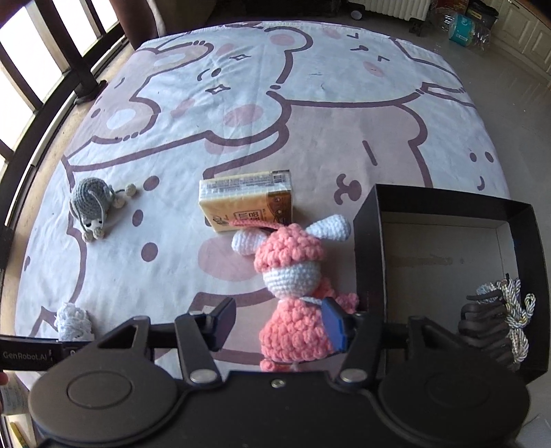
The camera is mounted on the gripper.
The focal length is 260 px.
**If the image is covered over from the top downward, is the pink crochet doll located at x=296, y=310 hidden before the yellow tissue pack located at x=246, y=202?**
no

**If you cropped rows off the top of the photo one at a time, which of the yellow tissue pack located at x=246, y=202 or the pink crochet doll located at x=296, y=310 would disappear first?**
the yellow tissue pack

